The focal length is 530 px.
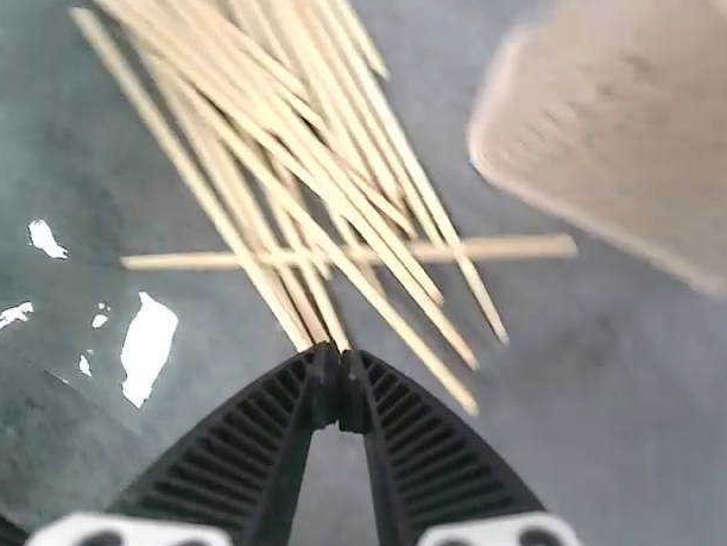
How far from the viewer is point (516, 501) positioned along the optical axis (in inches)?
3.34

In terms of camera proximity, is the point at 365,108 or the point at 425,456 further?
the point at 365,108

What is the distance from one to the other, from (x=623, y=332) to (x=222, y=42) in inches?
8.82

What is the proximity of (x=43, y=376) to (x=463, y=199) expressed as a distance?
200mm

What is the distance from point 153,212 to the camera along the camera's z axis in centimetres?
23.7

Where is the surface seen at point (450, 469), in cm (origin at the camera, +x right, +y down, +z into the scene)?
(1.5, 3.4, 9.2)

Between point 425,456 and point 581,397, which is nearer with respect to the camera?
point 425,456

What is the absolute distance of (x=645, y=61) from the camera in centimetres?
24.9

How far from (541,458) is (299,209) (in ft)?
0.527

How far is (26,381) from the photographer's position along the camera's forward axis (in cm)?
23.4

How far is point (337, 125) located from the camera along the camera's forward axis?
0.238 m

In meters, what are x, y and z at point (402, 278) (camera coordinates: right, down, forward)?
(0.017, 0.003, 0.239)

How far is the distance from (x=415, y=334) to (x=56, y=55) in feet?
0.647

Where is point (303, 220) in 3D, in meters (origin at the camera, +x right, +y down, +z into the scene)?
(-0.026, -0.023, 0.236)

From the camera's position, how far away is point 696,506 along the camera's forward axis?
0.255 meters

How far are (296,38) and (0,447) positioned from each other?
218mm

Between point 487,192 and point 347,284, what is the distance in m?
0.078

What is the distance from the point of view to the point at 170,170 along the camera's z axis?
0.238 metres

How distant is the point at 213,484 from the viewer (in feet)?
0.288

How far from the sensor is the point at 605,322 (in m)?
0.252
